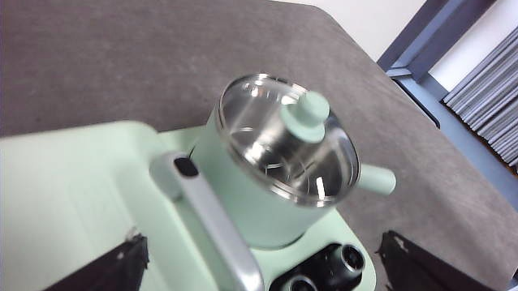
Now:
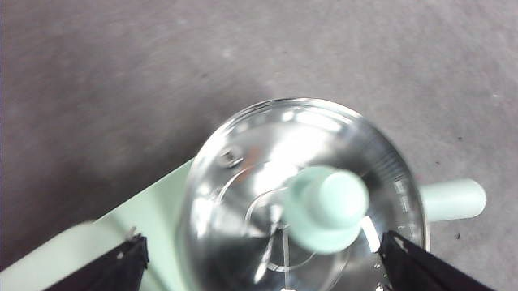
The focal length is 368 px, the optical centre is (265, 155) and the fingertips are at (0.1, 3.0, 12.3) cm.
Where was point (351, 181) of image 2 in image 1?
[320, 97]
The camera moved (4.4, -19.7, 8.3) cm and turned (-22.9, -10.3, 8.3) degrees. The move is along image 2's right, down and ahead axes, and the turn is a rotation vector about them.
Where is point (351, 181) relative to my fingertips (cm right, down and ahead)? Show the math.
Same point in image 1: (320, 97)
Lens distortion: small
Without the rotation = (320, 97) rotated by (22.9, 10.3, -8.3) degrees = (383, -96)
Disparity in y = -96 - 181 = -277 px
Pixels from centre = -96 - 155 = -251 px
Depth = (focal length * move down - pixels from centre * move ahead) / disparity = (368 * (-19.7) - (-251) * 8.3) / (-277) = (-7249.6 - (-2083.3)) / (-277) = -5166.3 / (-277) = 18.7 cm
Right of the camera = (x - centre x) * depth / focal length = (351 - 265) * 18.7 / 368 = 4.4 cm
Down from the camera = (y - centre y) * depth / focal length = (181 - 155) * 18.7 / 368 = 1.3 cm
From the fingertips = (right, down, depth) - fingertips = (4.4, 1.3, 18.7) - (0.1, 3.0, 12.3) = (4.3, -1.7, 6.4) cm
Between the fingers? no
